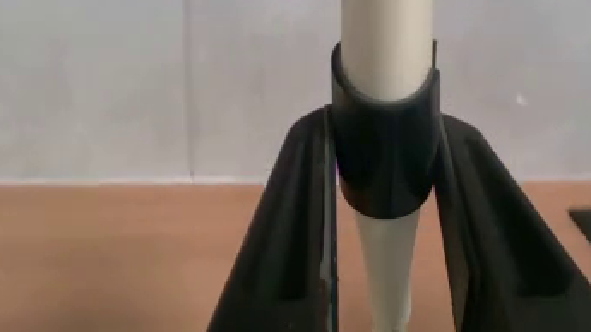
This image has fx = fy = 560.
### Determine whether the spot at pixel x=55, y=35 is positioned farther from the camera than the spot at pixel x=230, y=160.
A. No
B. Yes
A

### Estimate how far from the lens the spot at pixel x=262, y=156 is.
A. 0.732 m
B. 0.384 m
A

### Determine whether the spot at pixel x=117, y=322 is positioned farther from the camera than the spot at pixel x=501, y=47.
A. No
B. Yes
A

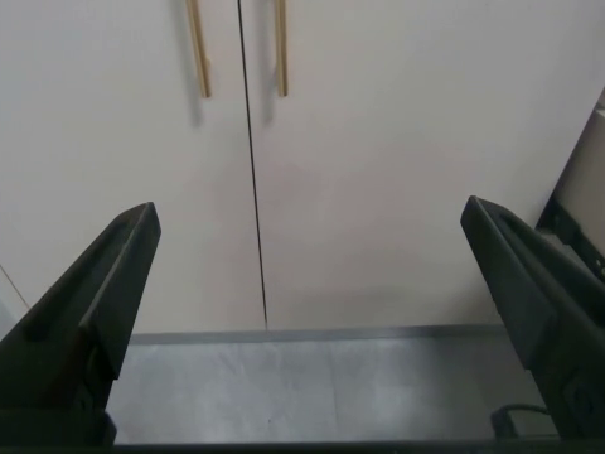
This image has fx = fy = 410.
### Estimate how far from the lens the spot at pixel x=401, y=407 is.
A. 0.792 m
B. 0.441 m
A

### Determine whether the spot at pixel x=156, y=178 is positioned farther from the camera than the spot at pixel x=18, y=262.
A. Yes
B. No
B

